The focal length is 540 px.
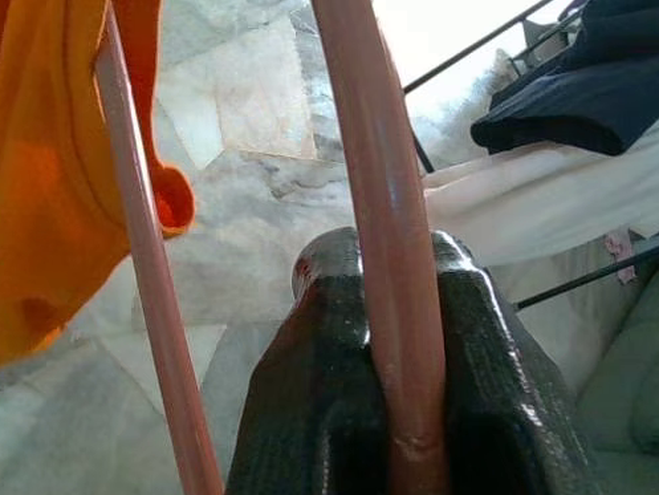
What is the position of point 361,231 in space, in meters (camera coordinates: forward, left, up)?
(0.062, -0.004, 0.002)

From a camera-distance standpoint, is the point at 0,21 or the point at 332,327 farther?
the point at 0,21

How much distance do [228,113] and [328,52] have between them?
97.0 centimetres

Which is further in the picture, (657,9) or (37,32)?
(657,9)

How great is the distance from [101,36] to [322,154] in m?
0.96

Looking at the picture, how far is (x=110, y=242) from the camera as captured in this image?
213 millimetres

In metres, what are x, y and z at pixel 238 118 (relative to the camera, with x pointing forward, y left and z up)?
(0.997, 0.170, 0.239)

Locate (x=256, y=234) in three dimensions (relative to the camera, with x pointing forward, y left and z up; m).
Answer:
(0.948, 0.128, 0.023)

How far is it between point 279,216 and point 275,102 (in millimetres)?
243

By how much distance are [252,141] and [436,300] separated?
0.97 meters

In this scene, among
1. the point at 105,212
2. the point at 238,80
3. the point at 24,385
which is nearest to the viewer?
the point at 105,212

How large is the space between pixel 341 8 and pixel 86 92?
0.433ft

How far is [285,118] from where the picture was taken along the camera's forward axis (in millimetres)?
1068

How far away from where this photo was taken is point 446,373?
6.0cm

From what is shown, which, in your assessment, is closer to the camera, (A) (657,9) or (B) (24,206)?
(B) (24,206)

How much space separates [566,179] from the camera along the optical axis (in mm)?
581

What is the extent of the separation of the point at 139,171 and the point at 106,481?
69.2 cm

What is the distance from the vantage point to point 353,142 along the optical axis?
6.1 cm

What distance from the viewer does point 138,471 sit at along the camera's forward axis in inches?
29.02

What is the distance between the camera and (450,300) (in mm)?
67

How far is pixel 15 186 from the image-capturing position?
200 mm

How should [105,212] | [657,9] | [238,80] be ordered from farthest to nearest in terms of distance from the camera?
[238,80] > [657,9] > [105,212]

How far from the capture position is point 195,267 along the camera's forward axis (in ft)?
2.84
